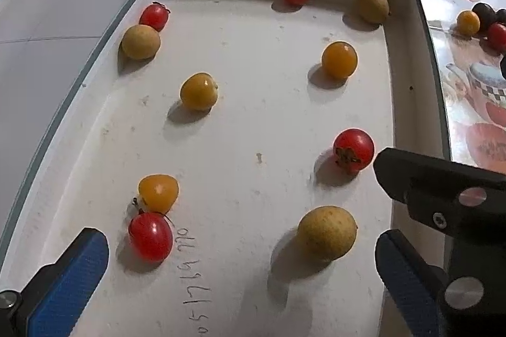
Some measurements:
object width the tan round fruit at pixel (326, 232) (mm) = 26
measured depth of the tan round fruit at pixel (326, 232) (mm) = 134
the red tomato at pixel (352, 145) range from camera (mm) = 154
